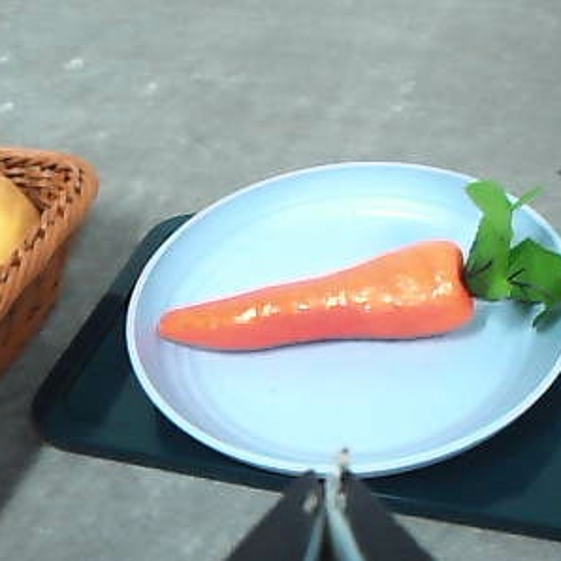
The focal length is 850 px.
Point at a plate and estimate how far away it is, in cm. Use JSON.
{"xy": [405, 405], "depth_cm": 35.1}
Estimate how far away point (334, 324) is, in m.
0.366
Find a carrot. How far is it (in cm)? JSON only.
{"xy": [409, 292], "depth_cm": 35.7}
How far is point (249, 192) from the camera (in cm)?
43.0
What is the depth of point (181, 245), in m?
0.410
